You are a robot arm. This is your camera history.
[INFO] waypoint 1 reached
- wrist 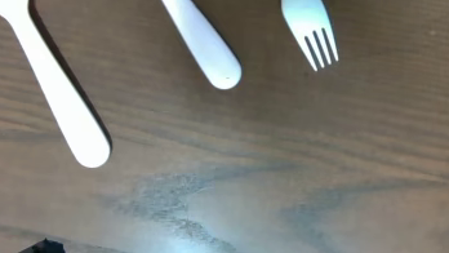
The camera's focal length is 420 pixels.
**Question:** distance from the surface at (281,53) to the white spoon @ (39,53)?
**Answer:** about 6.1 inches

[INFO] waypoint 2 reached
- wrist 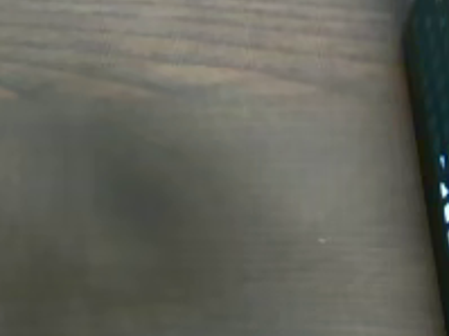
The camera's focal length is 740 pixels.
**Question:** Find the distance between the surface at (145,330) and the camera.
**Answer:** about 12.9 inches

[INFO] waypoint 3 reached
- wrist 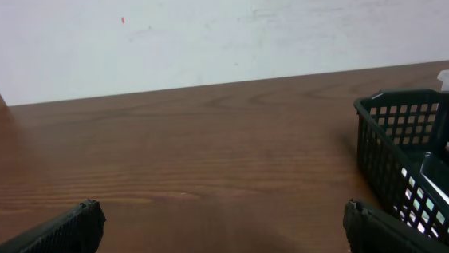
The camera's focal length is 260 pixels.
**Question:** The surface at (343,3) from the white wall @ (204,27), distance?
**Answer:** about 11.2 inches

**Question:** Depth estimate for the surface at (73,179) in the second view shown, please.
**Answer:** about 14.0 inches

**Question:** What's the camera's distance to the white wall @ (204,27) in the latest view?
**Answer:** about 20.9 inches

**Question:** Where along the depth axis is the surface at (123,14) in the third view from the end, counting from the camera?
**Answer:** about 10.8 inches

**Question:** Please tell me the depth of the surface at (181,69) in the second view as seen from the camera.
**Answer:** about 15.5 inches

